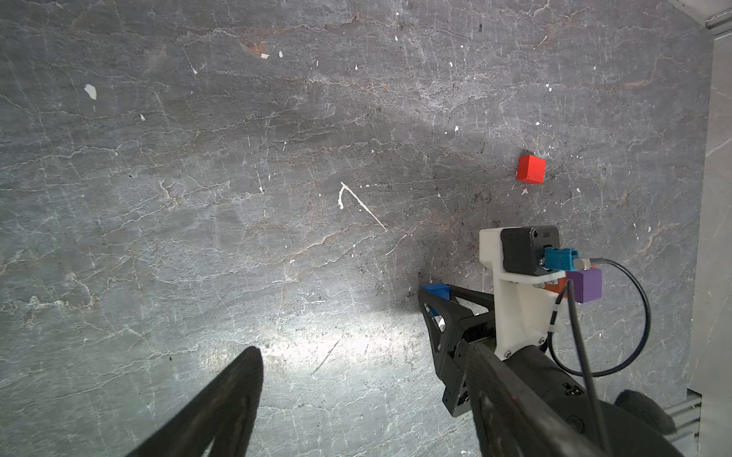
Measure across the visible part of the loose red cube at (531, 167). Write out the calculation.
True size ≈ 3.4 cm
Opposite edges: (529, 183), (533, 155)
Size in the image = sqrt((533 - 529)^2 + (183 - 155)^2) = 28 px
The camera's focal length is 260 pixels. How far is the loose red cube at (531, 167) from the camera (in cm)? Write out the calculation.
Depth = focal length * true size / size in the image = 260 * 3.4 / 28 = 31.6 cm
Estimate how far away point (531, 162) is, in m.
0.33
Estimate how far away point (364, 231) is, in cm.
26.9
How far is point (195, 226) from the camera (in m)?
0.22
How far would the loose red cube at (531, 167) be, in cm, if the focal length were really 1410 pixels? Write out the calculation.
Depth = focal length * true size / size in the image = 1410 * 3.4 / 28 = 171.2 cm
